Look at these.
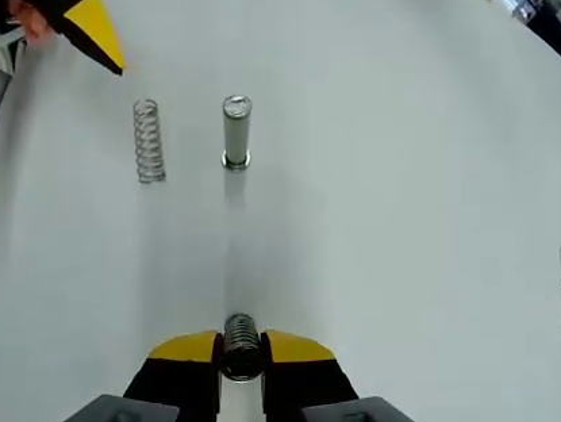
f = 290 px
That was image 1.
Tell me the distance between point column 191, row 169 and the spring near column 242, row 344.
Around 98 mm, point to point.
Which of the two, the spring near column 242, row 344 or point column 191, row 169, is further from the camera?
Point column 191, row 169, by depth.
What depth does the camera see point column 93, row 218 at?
Depth: 139 mm.
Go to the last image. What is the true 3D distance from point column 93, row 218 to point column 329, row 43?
Around 210 mm, point to point.
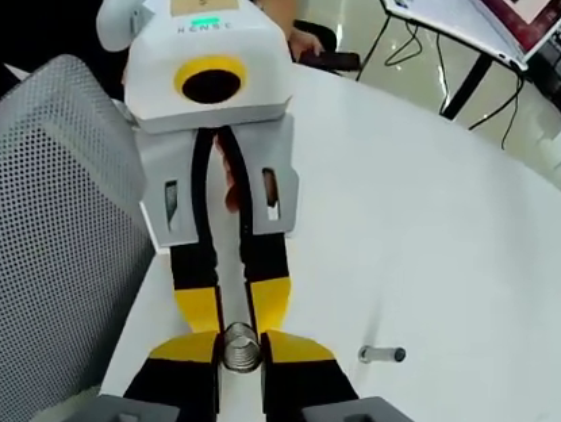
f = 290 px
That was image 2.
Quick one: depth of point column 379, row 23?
1719 mm or so.
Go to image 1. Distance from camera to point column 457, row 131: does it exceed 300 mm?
No.
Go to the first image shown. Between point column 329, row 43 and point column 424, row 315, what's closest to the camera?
Closer: point column 424, row 315
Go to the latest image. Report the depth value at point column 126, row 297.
Its depth is about 239 mm.
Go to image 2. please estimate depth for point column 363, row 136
Its depth is about 341 mm.
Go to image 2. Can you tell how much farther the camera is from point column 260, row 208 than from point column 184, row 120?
By about 23 mm.
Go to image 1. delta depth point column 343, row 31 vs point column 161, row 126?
47 mm.
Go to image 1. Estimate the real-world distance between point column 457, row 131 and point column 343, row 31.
125 mm
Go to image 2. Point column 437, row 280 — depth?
Looks like 267 mm.
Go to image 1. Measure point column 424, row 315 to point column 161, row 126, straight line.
Approximately 202 mm.
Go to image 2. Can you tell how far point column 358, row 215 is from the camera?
That's 287 mm.
